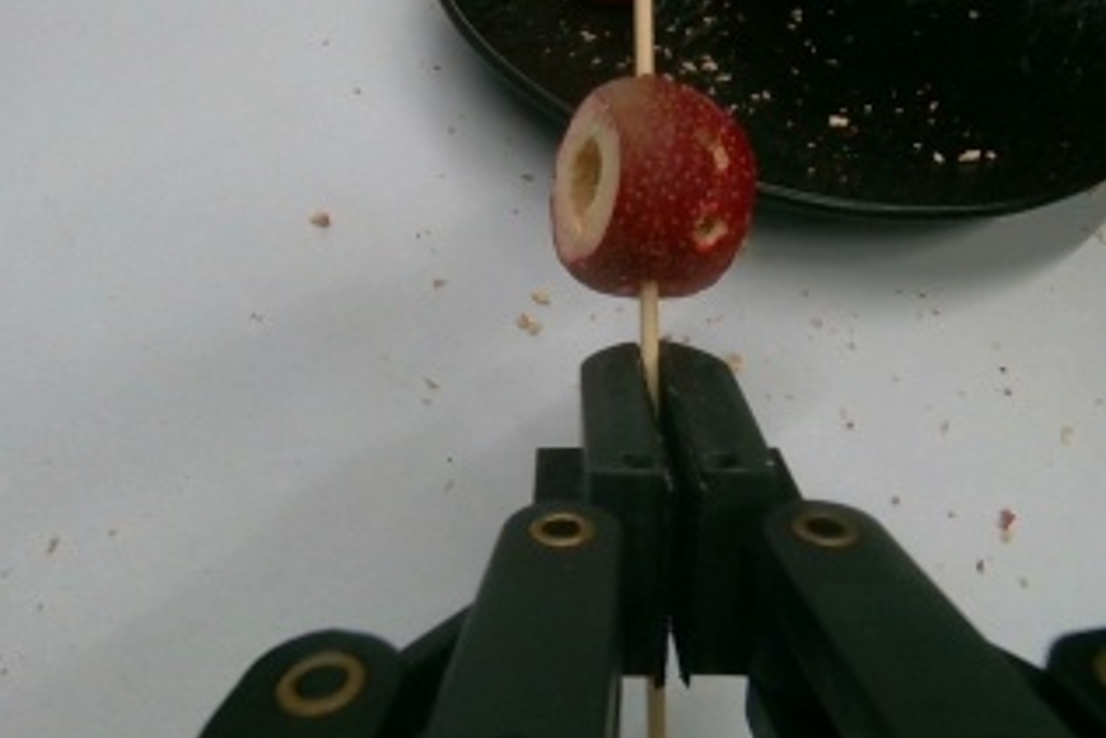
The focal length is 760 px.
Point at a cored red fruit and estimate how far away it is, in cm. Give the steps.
Position in the image: (656, 162)
Edges: (654, 78), (654, 281)
Apparent size = 281 - 78 = 203 px
Real size ~ 2.2 cm
Distance = focal length * real size / apparent size = 760 * 2.2 / 203 = 8.2 cm
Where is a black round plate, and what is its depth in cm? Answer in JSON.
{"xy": [939, 78], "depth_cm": 21.4}
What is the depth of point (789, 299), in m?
0.174
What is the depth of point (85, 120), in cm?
18.4
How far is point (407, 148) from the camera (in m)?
0.189
